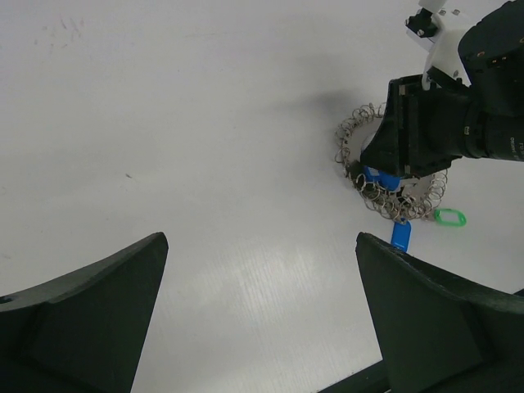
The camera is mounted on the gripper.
Prompt: Tell me how much farther the gripper must advance to line up with the green tag at (450, 217).
Response: approximately 17.0cm

Prompt: How far is the blue tag at (401, 237) beyond where the jaws currently end, along the gripper axis?
Response: approximately 13.5cm

Prompt: Relative to the TCP, is the blue tag at (401, 237) off to the right?
Response: yes

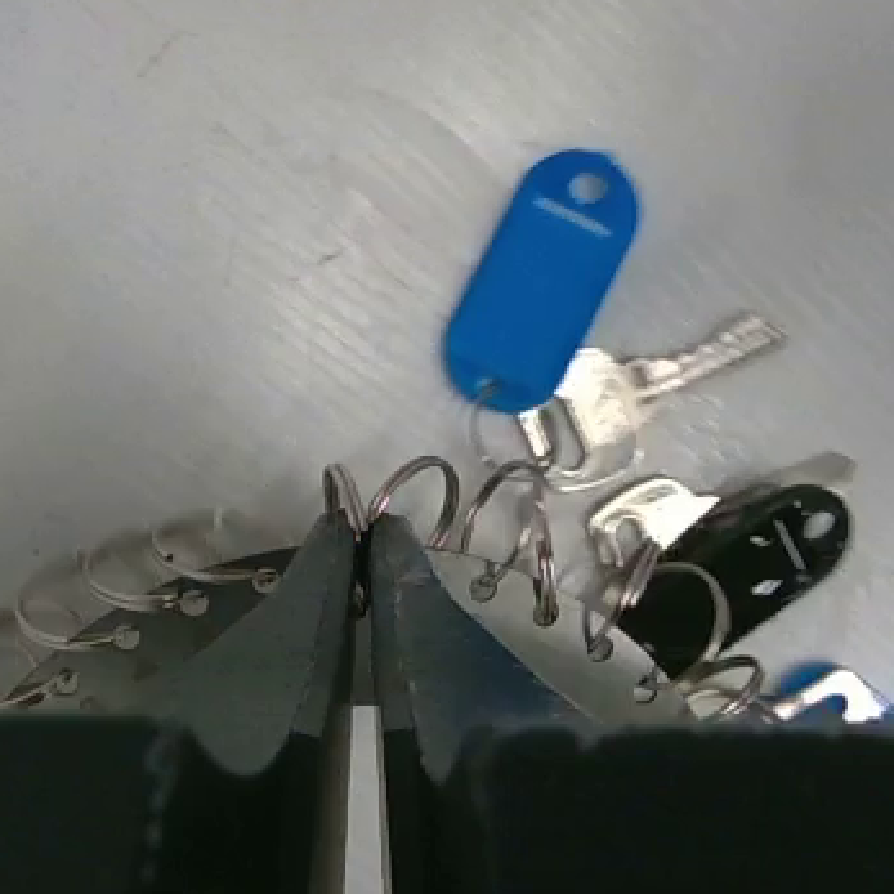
Prompt: Tell me how much farther the gripper must advance to line up with the blue tag at (542, 276).
Response: approximately 4.8cm

Prompt: Relative to the TCP, is the blue tag at (542, 276) off to the right?
Response: yes

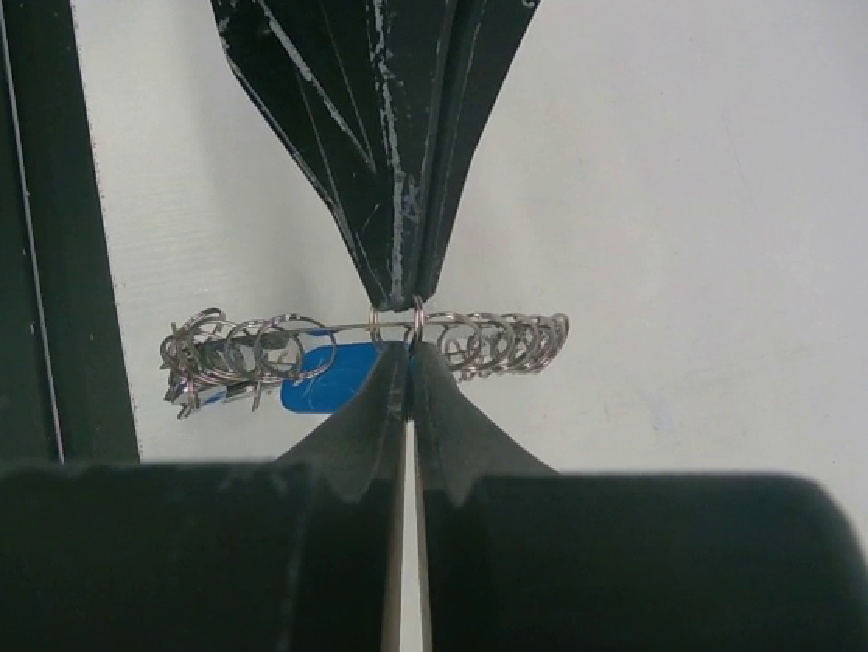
Prompt: Relative to the TCP, is the blue tag at (322, 394) off to the right?
Response: no

